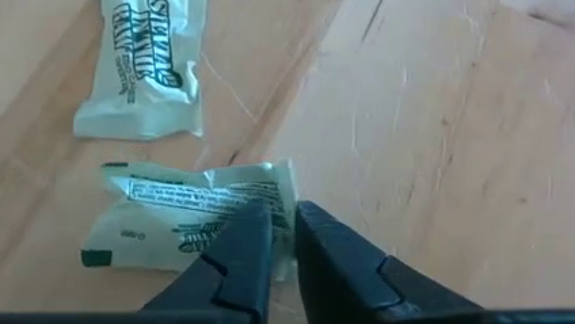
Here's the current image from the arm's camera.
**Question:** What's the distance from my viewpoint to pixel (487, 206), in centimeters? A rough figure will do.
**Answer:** around 12cm

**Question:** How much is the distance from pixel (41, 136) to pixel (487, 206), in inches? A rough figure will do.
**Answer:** around 5in

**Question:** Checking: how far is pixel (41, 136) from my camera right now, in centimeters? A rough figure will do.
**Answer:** around 11cm

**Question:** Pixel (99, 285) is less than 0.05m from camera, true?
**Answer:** no

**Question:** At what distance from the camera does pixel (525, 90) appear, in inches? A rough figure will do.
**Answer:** around 5in

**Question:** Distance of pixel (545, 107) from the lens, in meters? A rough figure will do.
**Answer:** around 0.13m

